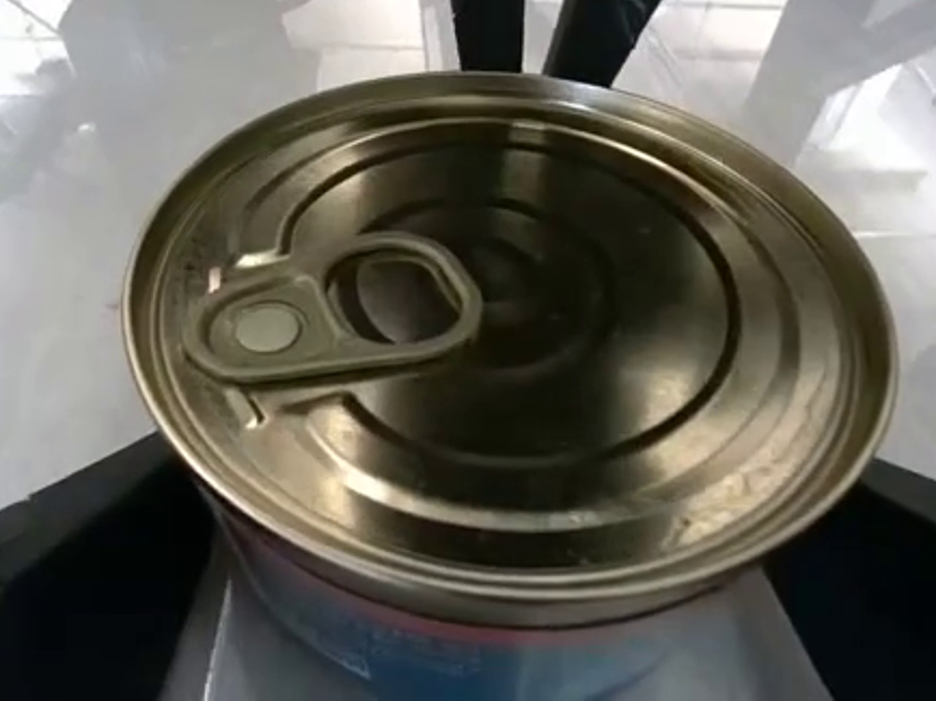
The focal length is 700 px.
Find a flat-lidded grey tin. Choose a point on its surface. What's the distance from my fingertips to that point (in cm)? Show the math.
Where the fingertips would meet: pixel (483, 442), depth ≈ 11.0 cm
Flat-lidded grey tin: pixel (510, 322), depth ≈ 7.9 cm
Ahead = object depth − fingertip depth = 7.9 − 11.0 = -3.1 cm
Right of the fingertips ≈ 0.0 cm
Down from the fingertips ≈ -1.9 cm
Total distance = √(ahead² + right² + down²) = √((-3.1)² + 0.0² + (-1.9)²) = 3.6 cm
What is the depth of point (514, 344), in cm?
7.7
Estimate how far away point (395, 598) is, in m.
0.061
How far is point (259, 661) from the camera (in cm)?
8.8
